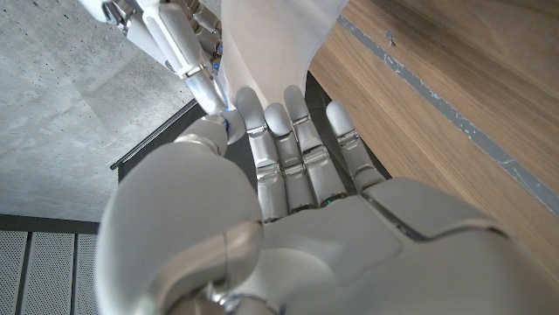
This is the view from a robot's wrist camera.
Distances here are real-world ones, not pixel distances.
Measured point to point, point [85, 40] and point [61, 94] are 8.6 in apart.
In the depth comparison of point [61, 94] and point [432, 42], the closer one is point [432, 42].
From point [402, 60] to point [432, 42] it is 2.1 in.
